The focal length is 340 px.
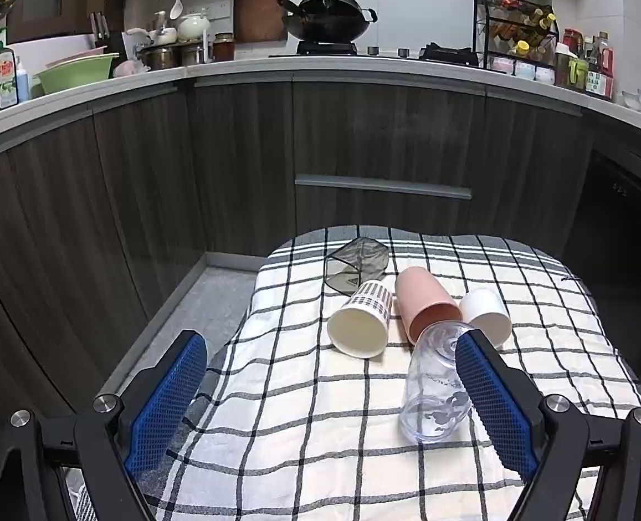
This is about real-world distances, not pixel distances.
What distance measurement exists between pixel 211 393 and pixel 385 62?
927 mm

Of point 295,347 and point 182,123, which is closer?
point 295,347

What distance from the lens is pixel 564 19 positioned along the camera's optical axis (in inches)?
35.92

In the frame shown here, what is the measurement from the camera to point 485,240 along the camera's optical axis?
651 millimetres

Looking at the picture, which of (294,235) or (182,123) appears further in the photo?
(294,235)

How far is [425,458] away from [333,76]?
98.0cm

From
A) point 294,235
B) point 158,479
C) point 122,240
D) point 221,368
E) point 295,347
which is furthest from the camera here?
point 294,235

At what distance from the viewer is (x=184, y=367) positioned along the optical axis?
9.3 centimetres

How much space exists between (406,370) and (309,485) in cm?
18.5

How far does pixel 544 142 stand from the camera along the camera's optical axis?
879mm

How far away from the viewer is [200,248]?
4.307 ft

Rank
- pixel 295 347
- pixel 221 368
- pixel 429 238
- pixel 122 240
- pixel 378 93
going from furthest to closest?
1. pixel 378 93
2. pixel 122 240
3. pixel 429 238
4. pixel 295 347
5. pixel 221 368

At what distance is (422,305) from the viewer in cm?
39.3

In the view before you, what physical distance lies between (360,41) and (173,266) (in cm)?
124.3

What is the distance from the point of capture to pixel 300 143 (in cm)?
105.6

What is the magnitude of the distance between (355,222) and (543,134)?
0.717m

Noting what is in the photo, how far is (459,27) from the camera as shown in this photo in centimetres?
117.5

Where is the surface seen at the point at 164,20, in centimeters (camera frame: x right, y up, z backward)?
(-75.8, 112.2, -119.9)

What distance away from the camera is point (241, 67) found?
92.4 cm

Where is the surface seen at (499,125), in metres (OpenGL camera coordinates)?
(0.556, 0.413, -0.892)

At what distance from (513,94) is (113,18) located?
1809 millimetres

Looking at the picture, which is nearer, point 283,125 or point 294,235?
point 283,125

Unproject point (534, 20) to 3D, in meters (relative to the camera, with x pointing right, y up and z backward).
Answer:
(0.866, 0.958, -0.911)
